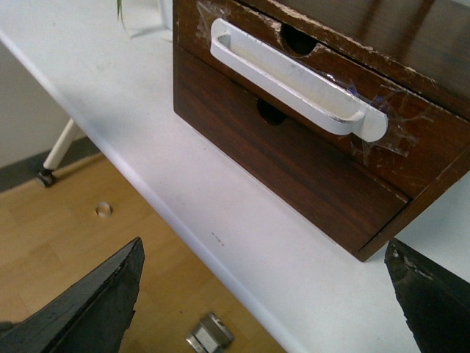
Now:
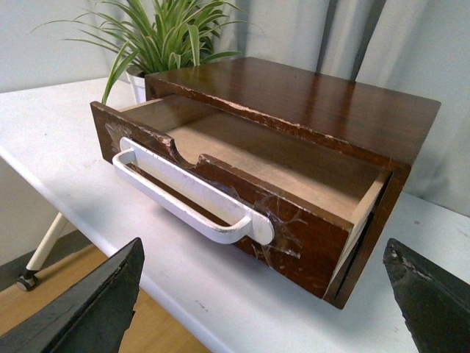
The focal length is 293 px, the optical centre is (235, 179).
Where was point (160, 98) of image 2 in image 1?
out of view
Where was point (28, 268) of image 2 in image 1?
[45, 166]
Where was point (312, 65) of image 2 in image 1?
out of view
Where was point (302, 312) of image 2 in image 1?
[322, 259]
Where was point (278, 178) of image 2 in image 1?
hidden
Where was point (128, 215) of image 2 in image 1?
[145, 130]
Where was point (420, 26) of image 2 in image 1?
out of view
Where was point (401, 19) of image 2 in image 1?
out of view
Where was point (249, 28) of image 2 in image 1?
out of view
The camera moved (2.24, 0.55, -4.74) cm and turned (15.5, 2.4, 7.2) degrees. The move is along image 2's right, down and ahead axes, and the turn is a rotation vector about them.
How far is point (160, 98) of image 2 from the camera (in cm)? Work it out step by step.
Match in image 1: out of view, so can't triangulate
Depth ≈ 42.8 cm
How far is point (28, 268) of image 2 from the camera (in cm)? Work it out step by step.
Match in image 1: (45, 166)
Lens distortion: small
Without the rotation = (45, 166) rotated by (-15.5, -2.4, -7.2) degrees = (25, 274)
Shift in y = 274 - 268 = 6 px, too small to triangulate
Depth ≈ 119.3 cm
